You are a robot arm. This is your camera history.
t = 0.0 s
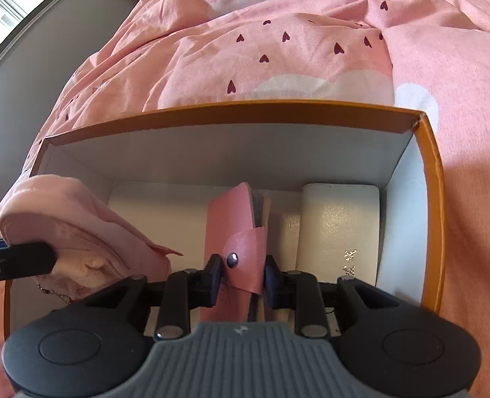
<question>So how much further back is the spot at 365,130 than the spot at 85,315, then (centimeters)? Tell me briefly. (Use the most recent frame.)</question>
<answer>Roughly 5.0 cm farther from the camera.</answer>
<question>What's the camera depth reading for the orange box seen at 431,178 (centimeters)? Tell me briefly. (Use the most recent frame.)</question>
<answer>7.9 cm, roughly.</answer>
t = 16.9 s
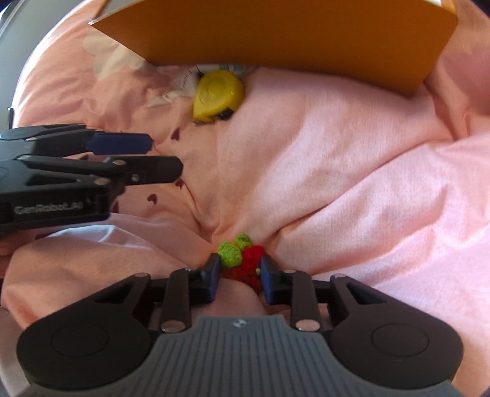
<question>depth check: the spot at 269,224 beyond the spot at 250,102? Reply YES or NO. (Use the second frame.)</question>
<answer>NO</answer>
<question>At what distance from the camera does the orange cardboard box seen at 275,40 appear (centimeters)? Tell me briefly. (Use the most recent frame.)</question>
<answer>The depth is 14.4 cm.</answer>
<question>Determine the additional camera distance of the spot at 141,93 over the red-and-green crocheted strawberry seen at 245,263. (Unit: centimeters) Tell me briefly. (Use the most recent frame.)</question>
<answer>7.2 cm.</answer>
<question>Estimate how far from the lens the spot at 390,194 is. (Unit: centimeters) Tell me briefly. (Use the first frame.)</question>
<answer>Maybe 14.2 cm.</answer>
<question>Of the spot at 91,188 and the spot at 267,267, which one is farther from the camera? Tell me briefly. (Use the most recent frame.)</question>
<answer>The spot at 267,267, I'd say.</answer>
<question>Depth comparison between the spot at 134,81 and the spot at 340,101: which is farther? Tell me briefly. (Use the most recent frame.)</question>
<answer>My answer is the spot at 134,81.</answer>
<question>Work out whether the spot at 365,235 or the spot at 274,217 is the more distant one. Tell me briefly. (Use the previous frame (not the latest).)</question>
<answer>The spot at 274,217 is deeper.</answer>
